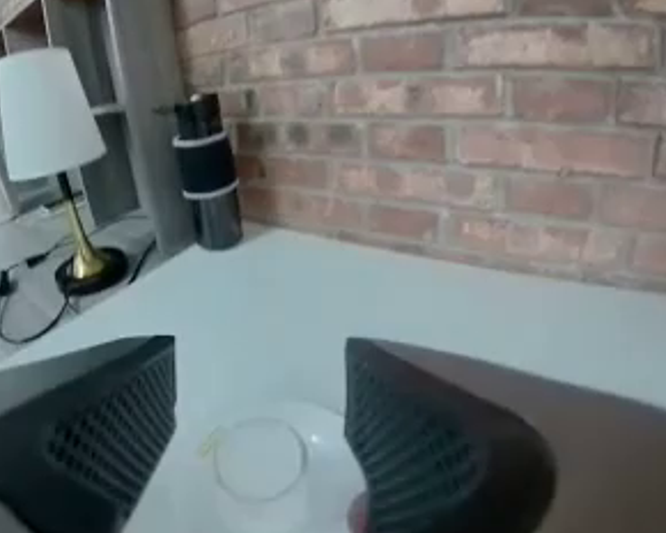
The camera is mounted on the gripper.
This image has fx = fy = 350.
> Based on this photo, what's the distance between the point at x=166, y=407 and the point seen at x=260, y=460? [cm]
21 cm
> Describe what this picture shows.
Two dark gripper fingers reach over a white tabletop holding a round whitish plate-like item and a clear round object, with a black cylindrical object, a lamp with a white shade, grey shelving and a brick wall beyond.
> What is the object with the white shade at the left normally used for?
It is a lamp, normally used for lighting up a space.
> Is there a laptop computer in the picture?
No, there is no laptop computer in the picture.
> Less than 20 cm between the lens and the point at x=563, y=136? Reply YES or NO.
NO
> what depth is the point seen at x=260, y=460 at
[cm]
28 cm
